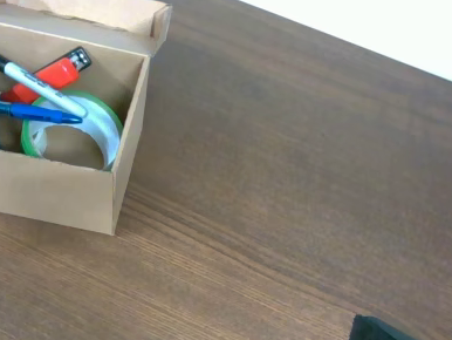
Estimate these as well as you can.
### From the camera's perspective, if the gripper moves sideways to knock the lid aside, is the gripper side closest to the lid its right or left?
left

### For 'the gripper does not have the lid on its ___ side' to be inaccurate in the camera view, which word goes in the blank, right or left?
left

